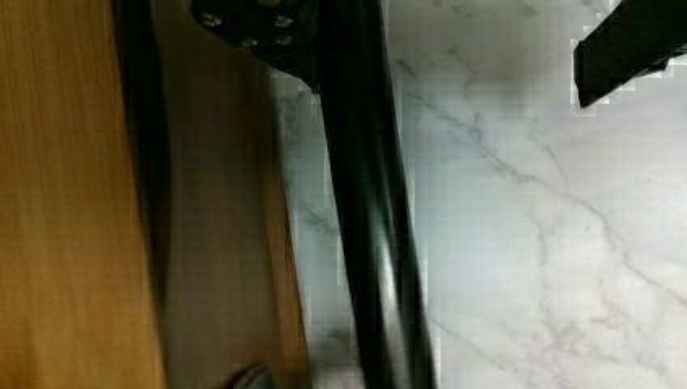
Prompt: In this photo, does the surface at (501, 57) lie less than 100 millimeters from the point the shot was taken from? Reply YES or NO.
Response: NO

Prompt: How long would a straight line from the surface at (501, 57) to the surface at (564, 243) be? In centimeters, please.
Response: 8.5 centimeters

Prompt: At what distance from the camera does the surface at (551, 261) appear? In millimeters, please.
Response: 216 millimeters

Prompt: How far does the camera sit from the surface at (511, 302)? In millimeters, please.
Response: 218 millimeters

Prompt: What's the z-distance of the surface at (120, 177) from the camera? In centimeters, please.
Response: 10.3 centimeters

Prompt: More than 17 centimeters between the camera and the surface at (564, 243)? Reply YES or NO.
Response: YES

